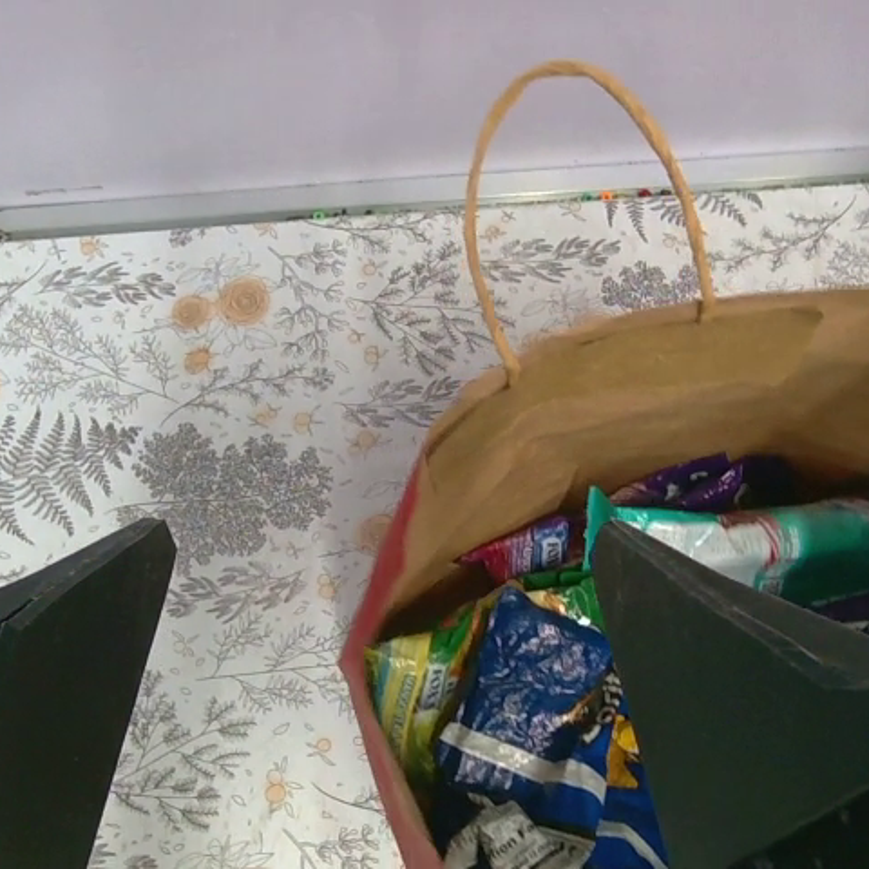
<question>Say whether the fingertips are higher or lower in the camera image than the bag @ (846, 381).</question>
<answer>lower</answer>
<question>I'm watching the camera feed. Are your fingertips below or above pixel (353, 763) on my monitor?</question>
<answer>above</answer>
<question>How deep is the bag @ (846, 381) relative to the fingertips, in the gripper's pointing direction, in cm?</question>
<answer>12.3 cm</answer>
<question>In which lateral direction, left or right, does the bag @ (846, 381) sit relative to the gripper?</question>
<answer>right</answer>
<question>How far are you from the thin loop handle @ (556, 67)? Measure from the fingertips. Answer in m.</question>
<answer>0.393 m</answer>
